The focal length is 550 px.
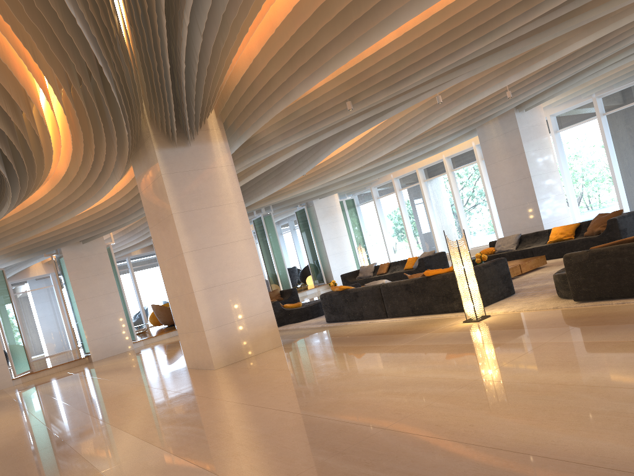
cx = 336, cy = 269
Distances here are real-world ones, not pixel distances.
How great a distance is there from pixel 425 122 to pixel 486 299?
20.1 ft

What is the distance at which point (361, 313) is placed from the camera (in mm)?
9537

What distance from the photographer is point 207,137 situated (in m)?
8.95

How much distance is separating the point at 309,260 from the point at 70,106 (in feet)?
47.1

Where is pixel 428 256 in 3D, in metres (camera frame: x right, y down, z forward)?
(2.42, -0.35, 14.30)

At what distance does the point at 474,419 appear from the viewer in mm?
3536

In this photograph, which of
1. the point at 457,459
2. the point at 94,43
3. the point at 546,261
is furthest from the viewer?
the point at 546,261

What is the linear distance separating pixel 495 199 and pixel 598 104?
3627 millimetres

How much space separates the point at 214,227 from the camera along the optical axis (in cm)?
882

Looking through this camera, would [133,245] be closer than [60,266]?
No

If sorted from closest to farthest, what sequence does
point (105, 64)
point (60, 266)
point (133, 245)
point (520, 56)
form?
point (105, 64) → point (520, 56) → point (60, 266) → point (133, 245)

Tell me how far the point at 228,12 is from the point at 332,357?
161 inches

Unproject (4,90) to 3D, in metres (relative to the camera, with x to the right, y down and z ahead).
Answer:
(-3.88, -2.09, 6.41)

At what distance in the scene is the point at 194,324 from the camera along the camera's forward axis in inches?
346

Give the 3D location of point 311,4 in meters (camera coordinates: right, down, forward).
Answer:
(-0.26, -2.85, 5.90)

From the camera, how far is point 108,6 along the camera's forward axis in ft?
16.8

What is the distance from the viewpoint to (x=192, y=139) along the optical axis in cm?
880

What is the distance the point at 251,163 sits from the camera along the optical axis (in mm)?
11498

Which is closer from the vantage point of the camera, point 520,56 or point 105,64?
point 105,64

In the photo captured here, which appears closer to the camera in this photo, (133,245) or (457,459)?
(457,459)

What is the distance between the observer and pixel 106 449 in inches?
210

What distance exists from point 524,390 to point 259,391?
319cm

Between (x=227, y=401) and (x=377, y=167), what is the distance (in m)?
13.3
